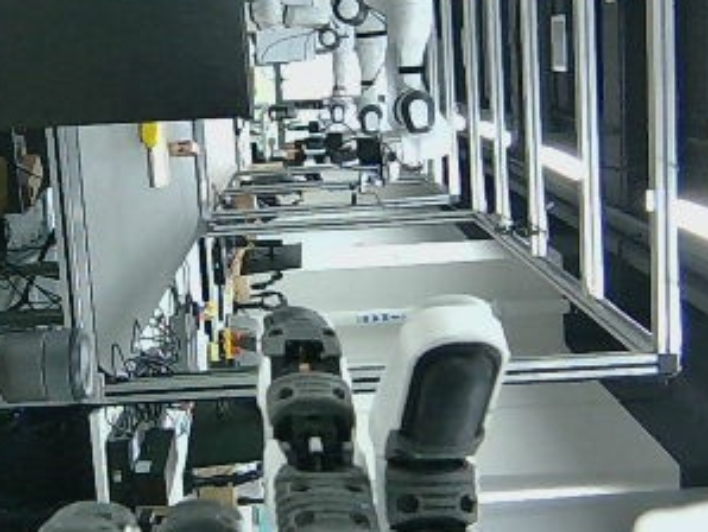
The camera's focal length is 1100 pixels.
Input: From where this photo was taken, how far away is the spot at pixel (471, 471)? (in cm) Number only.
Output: 21
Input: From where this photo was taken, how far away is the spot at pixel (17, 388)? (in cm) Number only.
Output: 143
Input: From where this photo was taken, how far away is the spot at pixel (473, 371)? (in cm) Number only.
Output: 20
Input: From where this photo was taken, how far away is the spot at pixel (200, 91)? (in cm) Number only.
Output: 69
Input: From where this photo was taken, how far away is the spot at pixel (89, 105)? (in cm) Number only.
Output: 70
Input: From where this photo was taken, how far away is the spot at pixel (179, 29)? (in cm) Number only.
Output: 67
